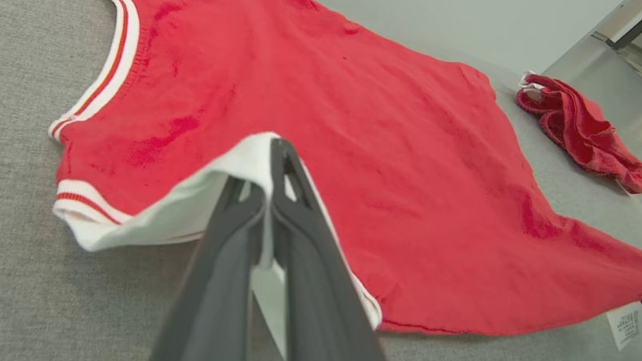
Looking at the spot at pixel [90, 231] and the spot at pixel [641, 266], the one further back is the spot at pixel [641, 266].
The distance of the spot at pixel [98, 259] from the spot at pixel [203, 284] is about five inches.
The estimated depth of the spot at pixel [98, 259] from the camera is seven inches.
